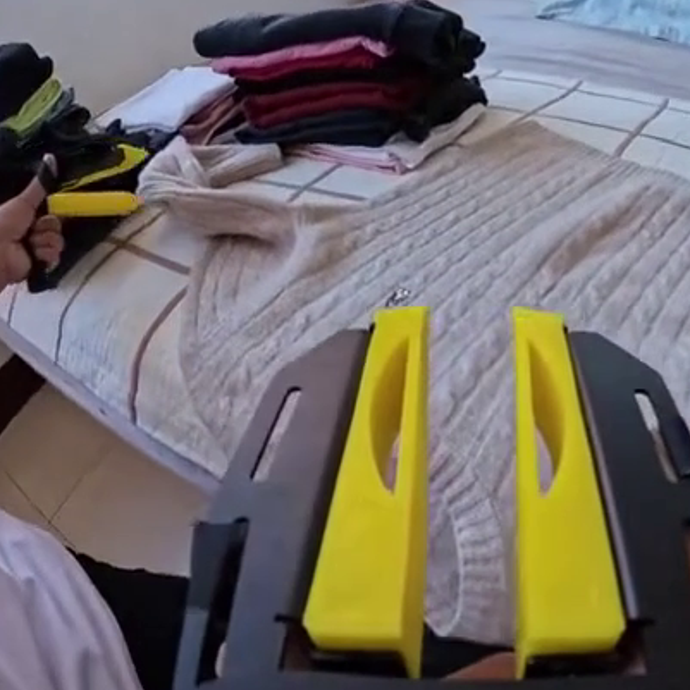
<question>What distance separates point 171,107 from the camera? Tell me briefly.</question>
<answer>The distance between the lens and point 171,107 is 776 mm.</answer>
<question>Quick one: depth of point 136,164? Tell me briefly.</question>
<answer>Point 136,164 appears at a camera distance of 662 mm.</answer>
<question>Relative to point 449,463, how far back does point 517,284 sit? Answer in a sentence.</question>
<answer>The depth offset of point 517,284 relative to point 449,463 is 92 mm.</answer>
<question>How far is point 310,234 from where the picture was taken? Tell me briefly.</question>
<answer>The distance from the camera to point 310,234 is 498 mm.</answer>
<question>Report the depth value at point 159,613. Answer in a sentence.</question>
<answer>The distance from the camera to point 159,613 comes out to 349 mm.</answer>
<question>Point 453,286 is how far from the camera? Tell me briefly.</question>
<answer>Point 453,286 lies at roughly 433 mm from the camera.</answer>
